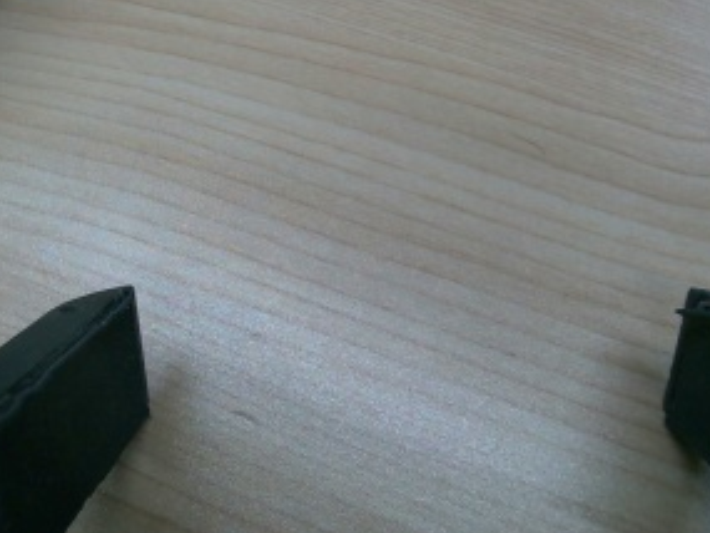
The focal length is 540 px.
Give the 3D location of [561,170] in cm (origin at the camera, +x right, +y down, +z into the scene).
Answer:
(4.6, -2.1, 11.9)

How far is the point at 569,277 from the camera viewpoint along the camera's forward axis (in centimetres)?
10.7

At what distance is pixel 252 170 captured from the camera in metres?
0.120

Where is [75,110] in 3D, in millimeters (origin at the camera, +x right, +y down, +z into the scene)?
(-66, -37, 128)

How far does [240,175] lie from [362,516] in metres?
0.074

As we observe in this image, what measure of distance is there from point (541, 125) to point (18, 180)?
11.8 cm

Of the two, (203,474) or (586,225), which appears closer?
(203,474)

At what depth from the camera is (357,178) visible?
4.67 inches

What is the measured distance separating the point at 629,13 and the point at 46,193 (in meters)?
0.150

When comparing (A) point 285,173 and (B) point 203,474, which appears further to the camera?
(A) point 285,173

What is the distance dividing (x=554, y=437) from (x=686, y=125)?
0.266 ft

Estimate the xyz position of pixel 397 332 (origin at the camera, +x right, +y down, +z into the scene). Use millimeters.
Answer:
(8, 12, 103)

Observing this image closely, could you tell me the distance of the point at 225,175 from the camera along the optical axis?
12.0cm

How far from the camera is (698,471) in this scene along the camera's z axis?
3.57 inches

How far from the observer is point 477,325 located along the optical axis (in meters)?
0.103

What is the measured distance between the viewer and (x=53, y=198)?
117 mm

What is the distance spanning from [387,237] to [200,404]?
0.159 feet

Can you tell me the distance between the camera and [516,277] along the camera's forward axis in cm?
10.7

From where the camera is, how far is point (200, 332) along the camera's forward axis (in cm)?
10.3

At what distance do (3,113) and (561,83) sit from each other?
0.134 meters
